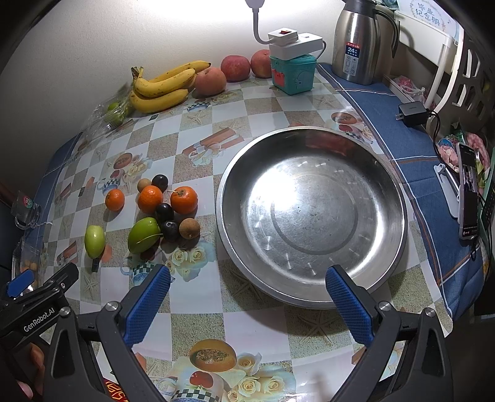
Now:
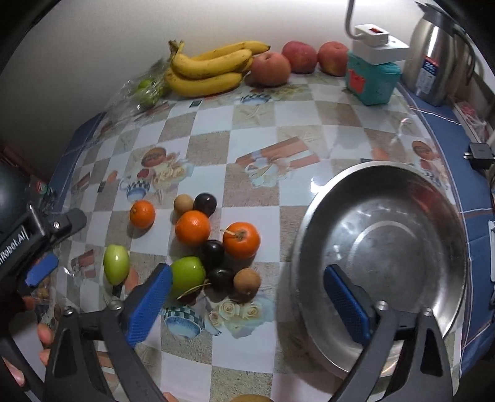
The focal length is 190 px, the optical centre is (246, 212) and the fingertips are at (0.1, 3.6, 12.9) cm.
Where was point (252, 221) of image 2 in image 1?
[192, 186]
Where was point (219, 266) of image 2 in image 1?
[169, 220]
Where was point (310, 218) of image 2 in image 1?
[228, 174]
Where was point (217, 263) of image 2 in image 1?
[168, 219]
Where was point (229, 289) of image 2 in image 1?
[178, 240]
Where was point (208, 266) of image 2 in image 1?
[161, 222]
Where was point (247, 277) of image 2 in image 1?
[188, 222]
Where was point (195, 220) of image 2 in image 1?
[151, 190]
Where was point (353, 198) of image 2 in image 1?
[270, 158]
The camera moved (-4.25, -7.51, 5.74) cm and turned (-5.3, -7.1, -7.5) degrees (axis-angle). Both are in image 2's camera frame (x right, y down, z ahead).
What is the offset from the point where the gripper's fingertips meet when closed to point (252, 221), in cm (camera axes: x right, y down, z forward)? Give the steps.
Match in image 1: (192, 186)
Lens distortion: small
Corrected for the turn = (192, 186) rotated by (5.3, 7.1, 7.5) degrees = (221, 163)
Disparity in y = 163 - 221 = -58 px
Pixels from centre = 163 - 212 = -49 px
Depth = (focal length * move down - pixels from centre * move ahead) / disparity = (190 * (-7.51) - (-49) * 5.74) / (-58) = (-1426.9 - (-281.26)) / (-58) = -1145.64 / (-58) = 19.8 cm
Right of the camera = (x - centre x) * depth / focal length = (252 - 246) * 19.8 / 190 = 0.6 cm
Down from the camera = (y - centre y) * depth / focal length = (221 - 212) * 19.8 / 190 = 0.9 cm
Offset = (right, down, depth) - fingertips = (0.6, 0.9, 19.8) - (0.1, 3.6, 12.9) = (0.5, -2.7, 6.9) cm
Between the fingers? no
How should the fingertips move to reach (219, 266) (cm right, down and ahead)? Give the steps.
Match in image 1: (169, 220)
Lens distortion: small
Corrected for the turn = (169, 220) rotated by (5.3, 7.1, 7.5) degrees = (196, 194)
Disparity in y = 194 - 266 = -72 px
Pixels from centre = 194 - 212 = -18 px
Depth = (focal length * move down - pixels from centre * move ahead) / disparity = (190 * (-7.51) - (-18) * 5.74) / (-72) = (-1426.9 - (-103.32)) / (-72) = -1323.58 / (-72) = 18.4 cm
Right of the camera ~ -2.7 cm
Down from the camera ~ 5.4 cm
Offset = (right, down, depth) - fingertips = (-2.7, 5.4, 18.4) - (0.1, 3.6, 12.9) = (-2.8, 1.8, 5.5) cm
Between the fingers? no
